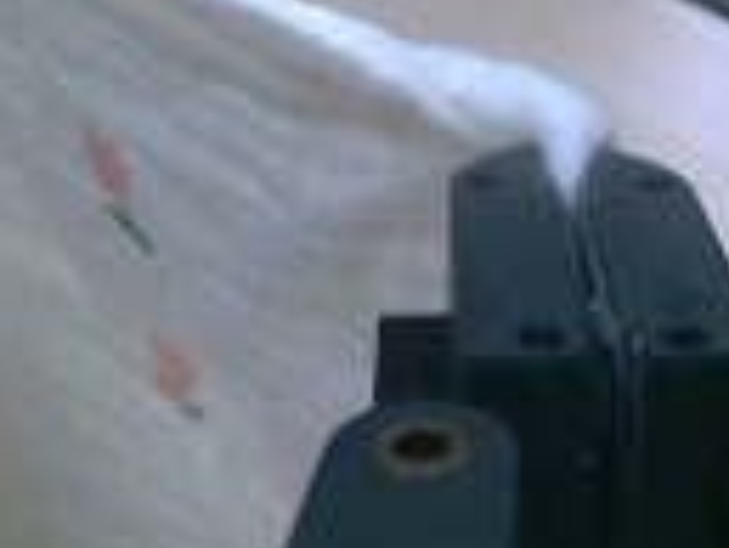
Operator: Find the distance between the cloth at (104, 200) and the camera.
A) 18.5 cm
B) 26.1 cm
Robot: A
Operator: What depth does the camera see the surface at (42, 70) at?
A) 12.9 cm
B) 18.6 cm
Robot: B
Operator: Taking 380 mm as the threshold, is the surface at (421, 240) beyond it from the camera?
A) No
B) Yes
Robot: A
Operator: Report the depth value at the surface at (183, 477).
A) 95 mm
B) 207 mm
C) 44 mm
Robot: B
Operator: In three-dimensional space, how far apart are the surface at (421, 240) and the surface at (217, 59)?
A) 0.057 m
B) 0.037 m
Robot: B
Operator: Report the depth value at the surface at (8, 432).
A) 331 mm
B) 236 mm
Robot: B
